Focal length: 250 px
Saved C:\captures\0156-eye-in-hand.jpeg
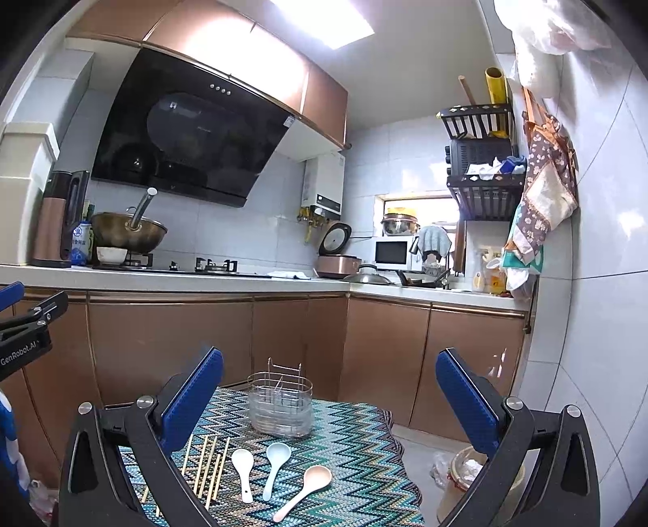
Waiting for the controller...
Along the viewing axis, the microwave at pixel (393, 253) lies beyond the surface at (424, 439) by 739 millimeters.
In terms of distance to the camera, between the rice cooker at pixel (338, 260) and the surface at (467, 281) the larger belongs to the rice cooker at pixel (338, 260).
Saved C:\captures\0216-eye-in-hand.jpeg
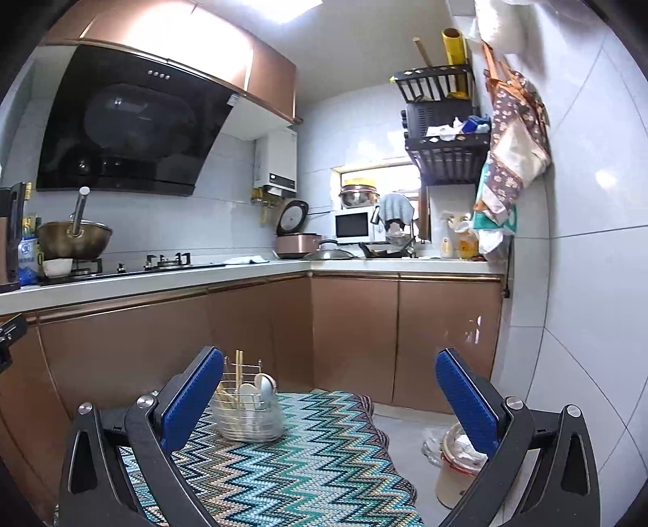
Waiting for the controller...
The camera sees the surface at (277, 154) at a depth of 1606 millimeters.
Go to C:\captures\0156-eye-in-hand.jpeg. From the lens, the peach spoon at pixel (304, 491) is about 317 millimeters away.
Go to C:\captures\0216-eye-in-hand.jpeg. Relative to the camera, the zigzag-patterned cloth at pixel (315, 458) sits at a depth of 386 millimeters.
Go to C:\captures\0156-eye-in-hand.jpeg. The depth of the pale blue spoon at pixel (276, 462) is 384 millimeters.
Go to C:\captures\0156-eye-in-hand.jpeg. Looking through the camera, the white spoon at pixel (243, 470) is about 342 millimeters away.
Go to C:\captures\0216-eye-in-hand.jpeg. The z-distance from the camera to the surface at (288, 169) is 1718 millimeters.
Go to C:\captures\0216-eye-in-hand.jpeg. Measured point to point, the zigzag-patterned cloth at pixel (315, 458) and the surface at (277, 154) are 1758 millimeters apart.
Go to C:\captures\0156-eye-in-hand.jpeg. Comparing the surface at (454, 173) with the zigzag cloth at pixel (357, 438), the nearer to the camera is the zigzag cloth at pixel (357, 438).
